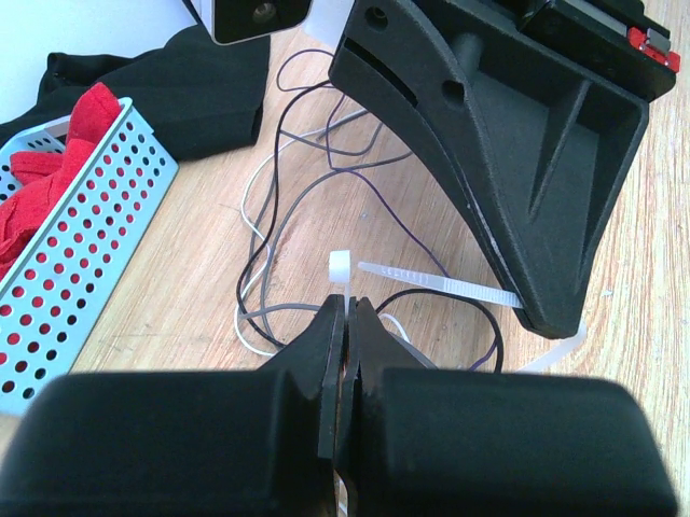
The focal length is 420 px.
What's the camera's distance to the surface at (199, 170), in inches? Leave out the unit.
17.1
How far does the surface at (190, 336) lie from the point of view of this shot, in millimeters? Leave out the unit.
308
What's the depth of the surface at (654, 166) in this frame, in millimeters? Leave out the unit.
235
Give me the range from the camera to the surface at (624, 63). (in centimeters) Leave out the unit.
12.5
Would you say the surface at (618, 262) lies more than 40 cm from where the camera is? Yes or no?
no
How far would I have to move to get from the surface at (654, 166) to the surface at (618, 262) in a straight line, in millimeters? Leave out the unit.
67
